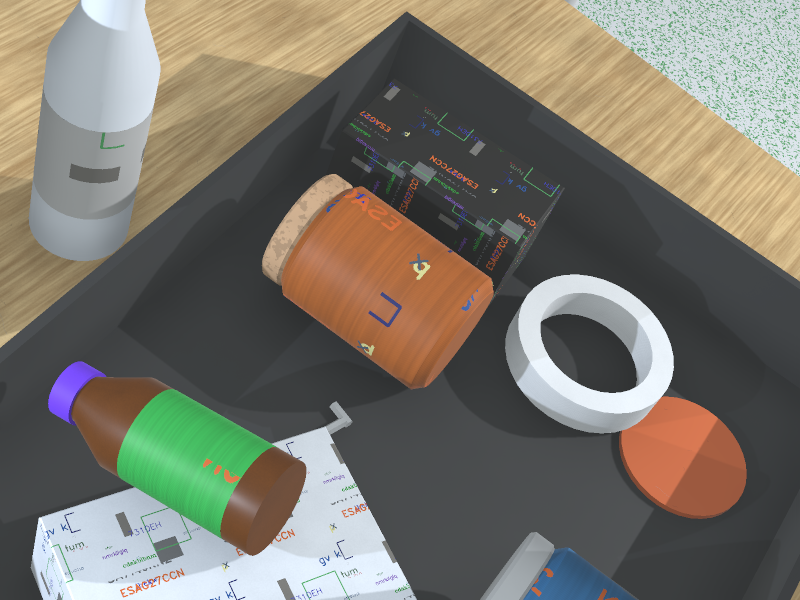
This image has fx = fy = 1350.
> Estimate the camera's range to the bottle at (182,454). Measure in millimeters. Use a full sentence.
The camera is separated from the bottle at (182,454) by 640 millimetres.
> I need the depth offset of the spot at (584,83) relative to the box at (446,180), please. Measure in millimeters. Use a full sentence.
The additional distance from the camera to the spot at (584,83), beyond the box at (446,180), is 216 millimetres.
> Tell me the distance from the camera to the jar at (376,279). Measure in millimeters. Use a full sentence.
The jar at (376,279) has a depth from the camera of 770 millimetres.
